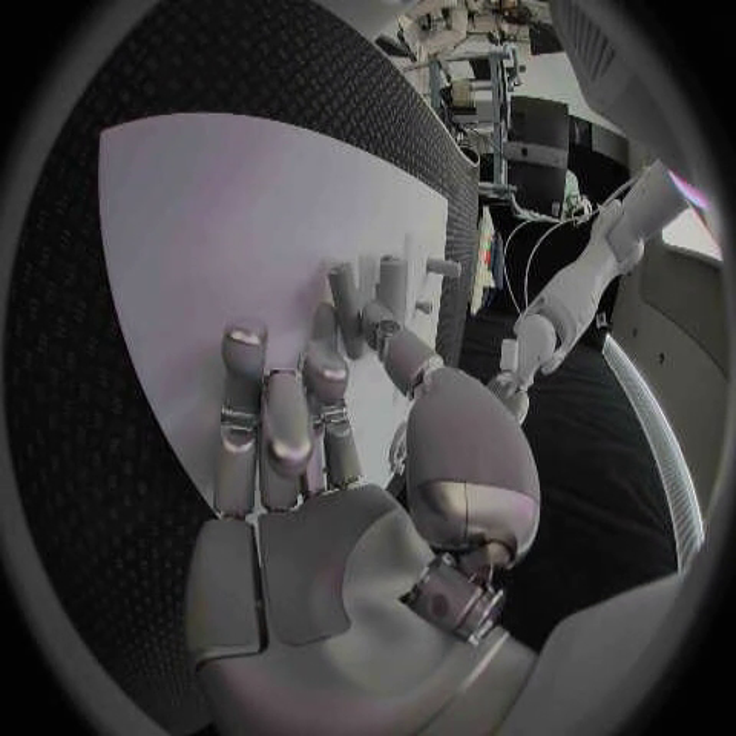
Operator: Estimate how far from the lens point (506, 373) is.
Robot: 37.0 centimeters
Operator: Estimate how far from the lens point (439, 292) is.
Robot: 33.0 centimeters
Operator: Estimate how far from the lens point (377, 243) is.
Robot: 16.3 centimeters
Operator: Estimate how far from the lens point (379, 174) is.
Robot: 14.2 centimeters
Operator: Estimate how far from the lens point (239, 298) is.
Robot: 8.9 centimeters
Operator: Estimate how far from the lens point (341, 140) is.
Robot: 10.6 centimeters
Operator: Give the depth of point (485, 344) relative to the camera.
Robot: 168.9 centimeters
